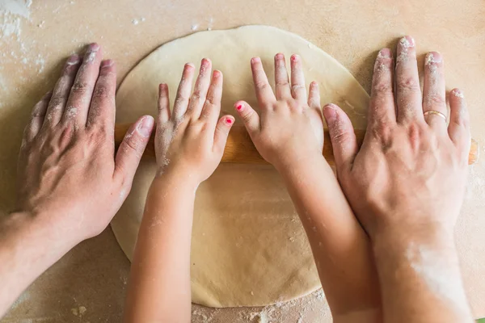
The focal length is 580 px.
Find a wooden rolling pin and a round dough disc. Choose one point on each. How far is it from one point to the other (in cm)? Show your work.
Wooden rolling pin: pixel (250, 153), depth ~ 54.6 cm
Round dough disc: pixel (235, 193), depth ~ 56.9 cm
Difference in the image plane ~ 4.2 cm
Depth difference = 56.9 - 54.6 = 2.3 cm
Total distance = sqrt(difference in the image plane**2 + depth difference**2) = sqrt(4.2**2 + 2.3**2) = 4.8 cm
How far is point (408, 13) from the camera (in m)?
0.609
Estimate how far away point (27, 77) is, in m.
0.609
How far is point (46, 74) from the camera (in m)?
0.611
